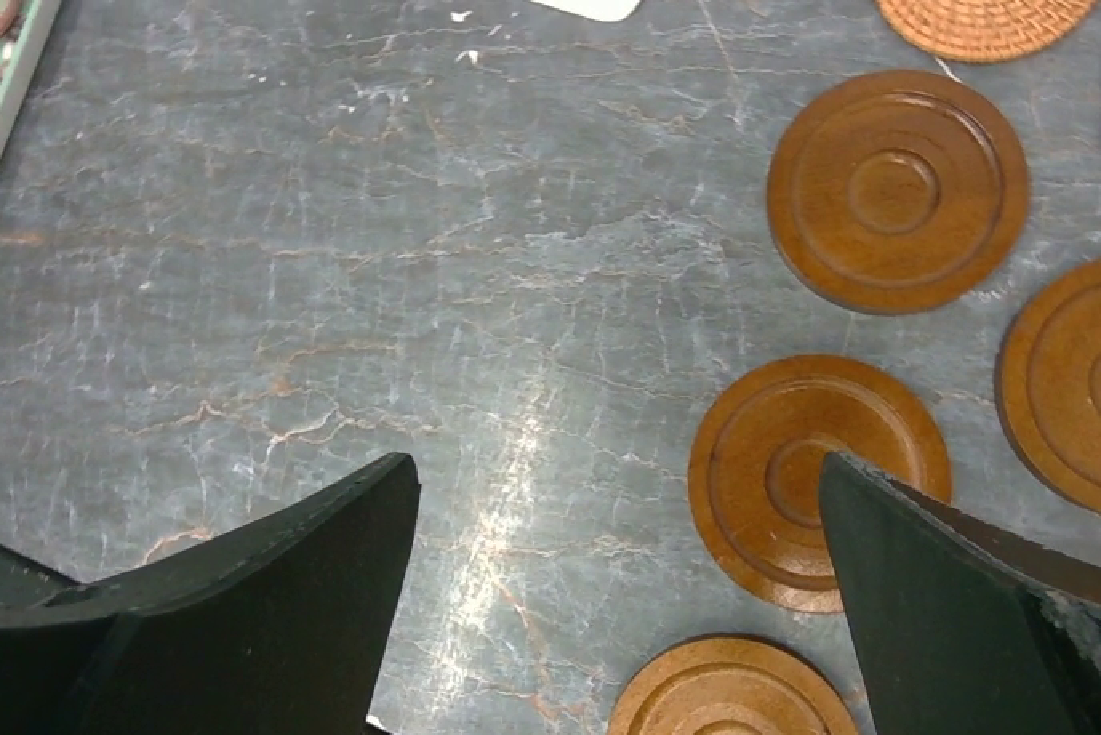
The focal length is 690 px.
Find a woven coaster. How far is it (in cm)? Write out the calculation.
Position in the image: (968, 31)
Opposite edges: (896, 31), (1069, 31)
Size in the image = 1069 - 896 = 173 px
Physical size ≈ 7.3 cm
Depth = focal length · physical size / size in the image = 690 · 7.3 / 173 = 29.1 cm
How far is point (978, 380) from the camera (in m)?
0.295
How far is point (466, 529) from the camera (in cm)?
32.9
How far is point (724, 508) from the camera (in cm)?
30.0
